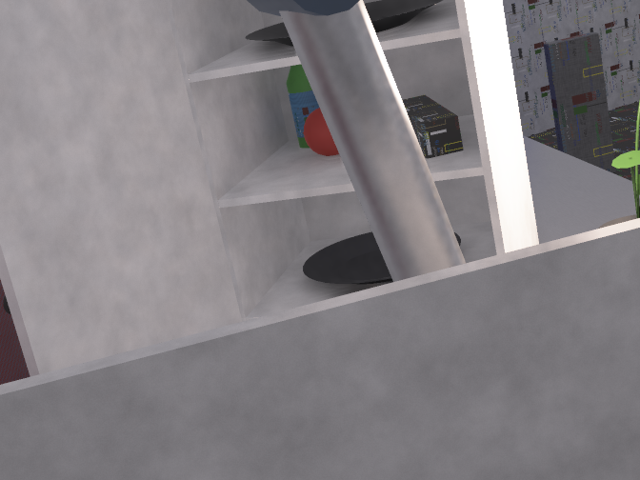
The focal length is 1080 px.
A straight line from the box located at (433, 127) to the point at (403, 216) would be 0.3 metres long.
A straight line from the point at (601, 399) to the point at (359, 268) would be 0.6 metres long.
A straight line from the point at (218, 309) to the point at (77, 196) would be 0.3 metres long.
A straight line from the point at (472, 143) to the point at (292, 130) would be 0.3 metres long.
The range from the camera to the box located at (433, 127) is 1.3 metres.
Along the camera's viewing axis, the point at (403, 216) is 0.9 metres out.
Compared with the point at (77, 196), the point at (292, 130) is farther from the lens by 0.4 metres.
